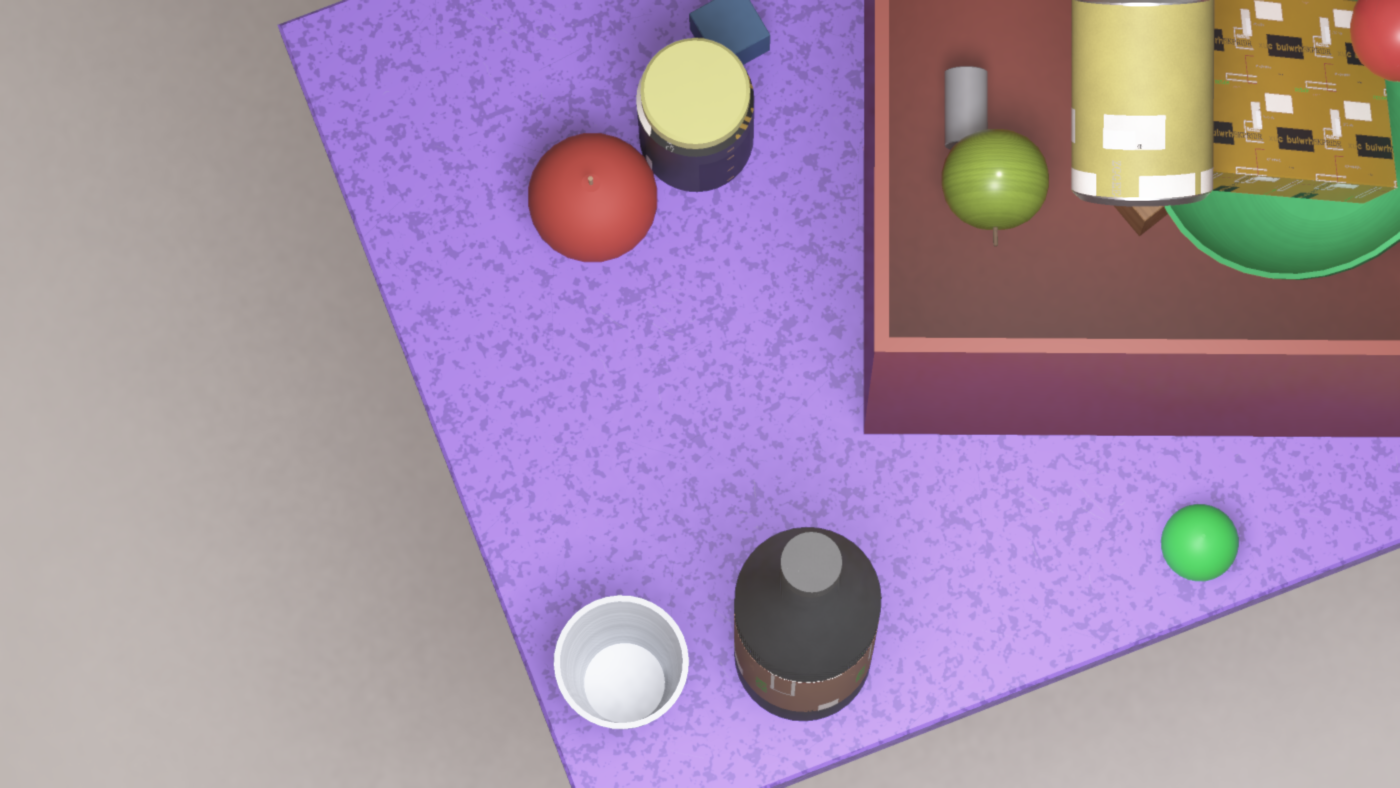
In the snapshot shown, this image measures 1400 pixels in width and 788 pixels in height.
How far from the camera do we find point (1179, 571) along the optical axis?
2683 mm

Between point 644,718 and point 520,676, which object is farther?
point 520,676

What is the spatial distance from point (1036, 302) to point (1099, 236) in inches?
2.05

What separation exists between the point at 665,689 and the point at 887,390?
0.713 ft

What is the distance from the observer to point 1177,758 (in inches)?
131.95

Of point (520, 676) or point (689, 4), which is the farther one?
point (520, 676)

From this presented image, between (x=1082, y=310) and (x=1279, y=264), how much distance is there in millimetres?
122

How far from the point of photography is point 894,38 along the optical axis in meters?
2.769

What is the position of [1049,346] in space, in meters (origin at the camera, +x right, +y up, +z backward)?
(0.179, 0.024, -2.511)

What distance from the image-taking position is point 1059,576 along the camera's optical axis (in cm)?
270.9

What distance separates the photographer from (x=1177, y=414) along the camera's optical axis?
2665 millimetres

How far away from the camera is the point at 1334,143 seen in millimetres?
2636

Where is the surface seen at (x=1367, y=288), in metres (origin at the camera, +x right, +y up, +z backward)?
(0.373, 0.059, -2.738)

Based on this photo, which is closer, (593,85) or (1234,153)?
(1234,153)

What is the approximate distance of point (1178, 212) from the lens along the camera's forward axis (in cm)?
268.1

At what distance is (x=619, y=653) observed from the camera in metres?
2.698

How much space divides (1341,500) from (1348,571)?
669 millimetres
